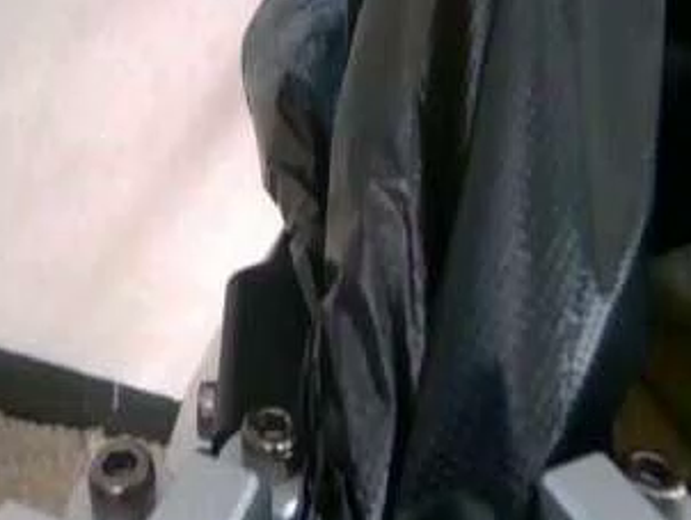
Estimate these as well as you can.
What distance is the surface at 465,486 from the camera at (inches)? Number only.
3.3
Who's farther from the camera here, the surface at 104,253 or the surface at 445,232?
surface at 104,253
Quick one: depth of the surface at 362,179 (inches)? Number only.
3.6
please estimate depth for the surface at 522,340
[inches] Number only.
3.3
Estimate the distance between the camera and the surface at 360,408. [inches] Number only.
3.4
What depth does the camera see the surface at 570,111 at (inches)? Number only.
3.4
